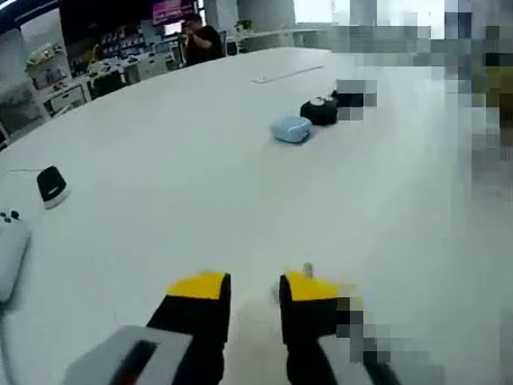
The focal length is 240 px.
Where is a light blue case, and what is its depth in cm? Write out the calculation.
Location: (287, 128)
Edge pixels: (271, 129), (311, 129)
Apparent span = 311 − 271 = 40 px
Actual span ≈ 5.2 cm
Depth = focal length × actual span ÷ apparent span = 240 × 5.2 ÷ 40 = 31.2 cm
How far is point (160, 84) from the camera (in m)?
0.766
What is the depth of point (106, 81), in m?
2.798
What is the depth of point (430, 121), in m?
0.329
